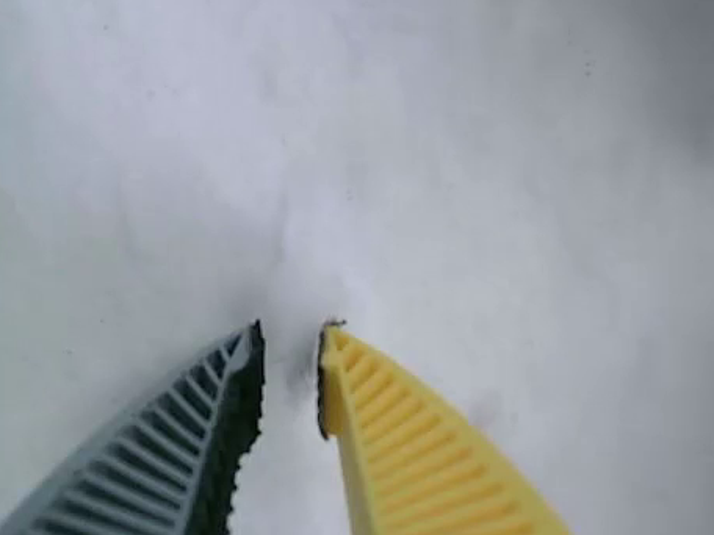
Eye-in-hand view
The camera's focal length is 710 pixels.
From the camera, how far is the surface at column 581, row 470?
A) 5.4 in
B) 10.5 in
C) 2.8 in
A
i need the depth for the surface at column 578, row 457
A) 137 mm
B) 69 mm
A
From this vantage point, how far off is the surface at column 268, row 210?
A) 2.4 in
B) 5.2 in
B
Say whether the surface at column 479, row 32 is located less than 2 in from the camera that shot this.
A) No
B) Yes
A
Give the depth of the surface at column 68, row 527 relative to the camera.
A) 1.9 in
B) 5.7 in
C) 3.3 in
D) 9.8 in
C
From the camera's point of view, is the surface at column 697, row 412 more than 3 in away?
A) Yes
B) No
A
